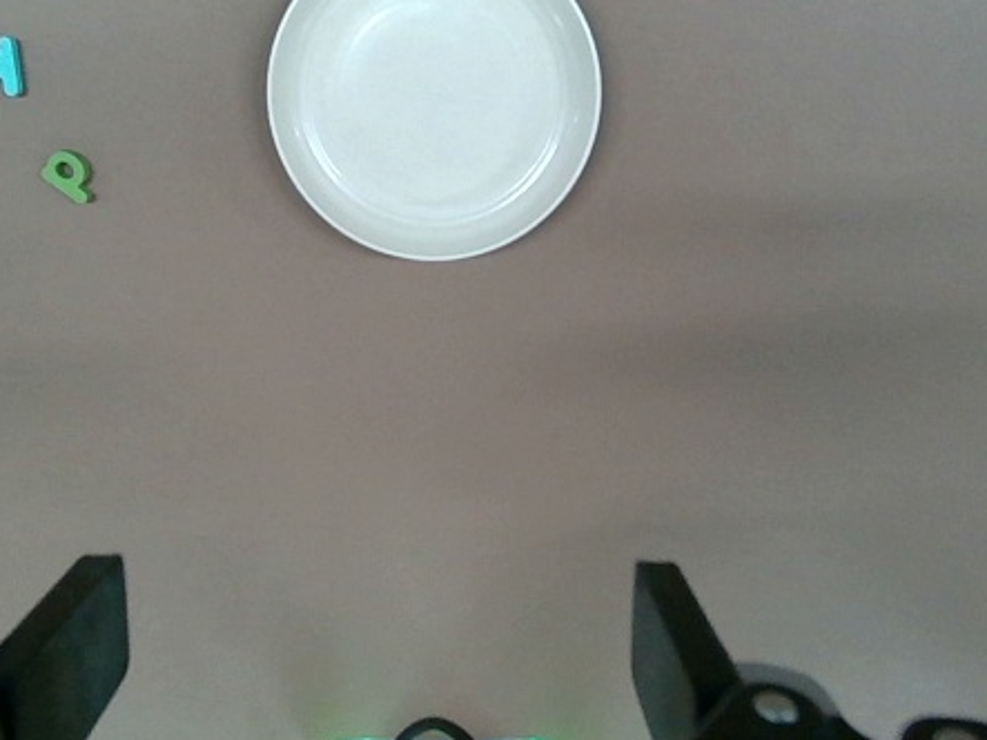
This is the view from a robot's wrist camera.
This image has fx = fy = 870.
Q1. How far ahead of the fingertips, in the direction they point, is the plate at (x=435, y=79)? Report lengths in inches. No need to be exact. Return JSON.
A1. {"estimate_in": 15}

